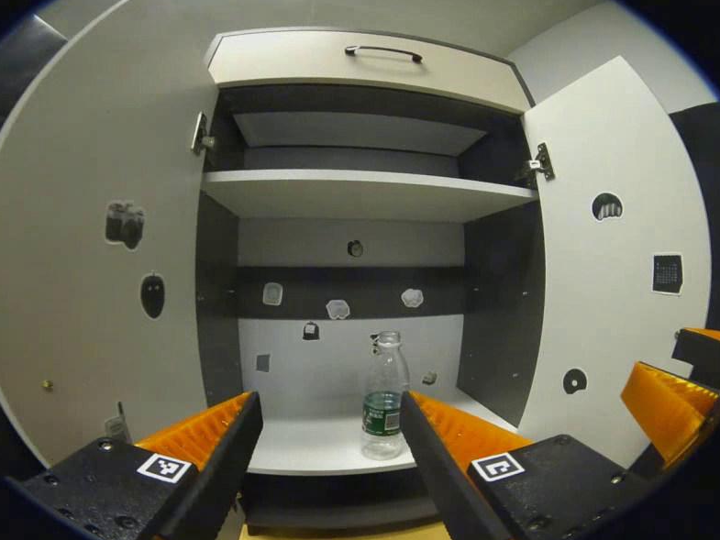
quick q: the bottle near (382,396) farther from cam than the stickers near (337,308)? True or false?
False
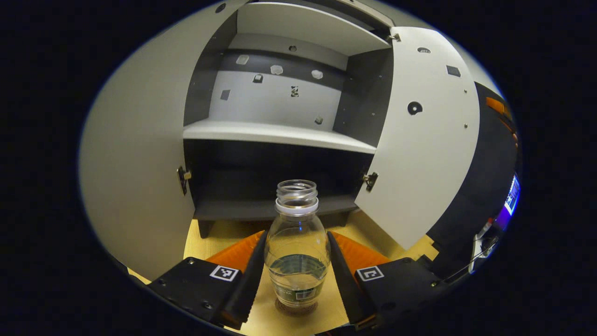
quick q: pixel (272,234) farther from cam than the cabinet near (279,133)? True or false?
False
